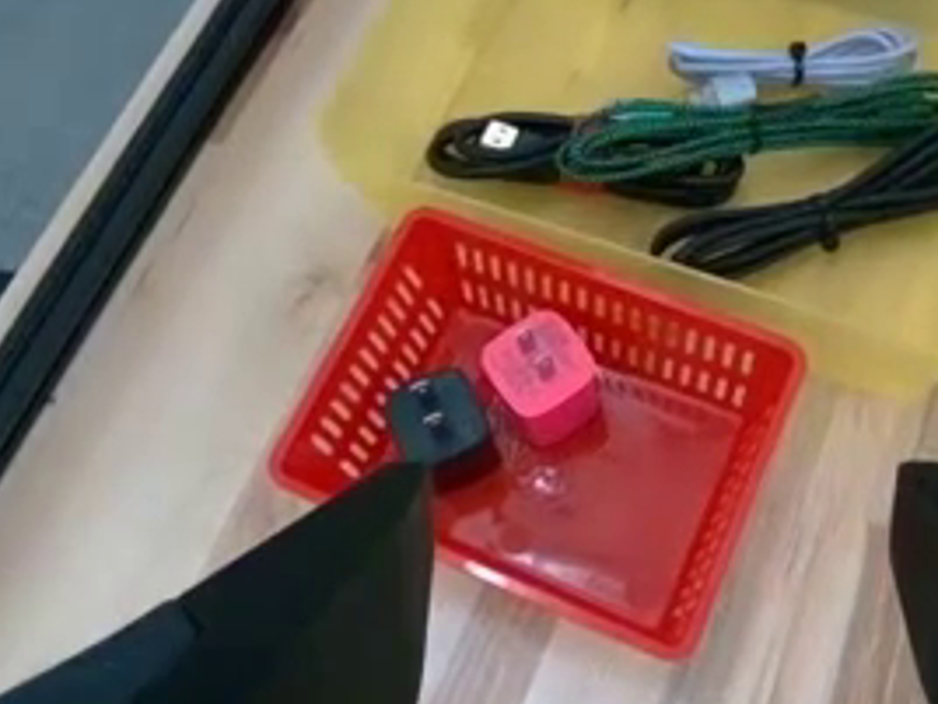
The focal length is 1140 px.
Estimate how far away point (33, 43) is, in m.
1.550
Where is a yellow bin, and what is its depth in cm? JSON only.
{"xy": [379, 71], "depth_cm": 45.5}
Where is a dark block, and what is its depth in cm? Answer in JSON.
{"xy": [439, 422], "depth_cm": 39.3}
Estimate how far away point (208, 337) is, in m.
0.462
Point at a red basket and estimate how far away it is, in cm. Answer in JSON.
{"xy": [358, 380], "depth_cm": 40.9}
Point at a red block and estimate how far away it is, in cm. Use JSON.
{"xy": [547, 383], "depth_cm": 40.0}
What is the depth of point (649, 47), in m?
0.507
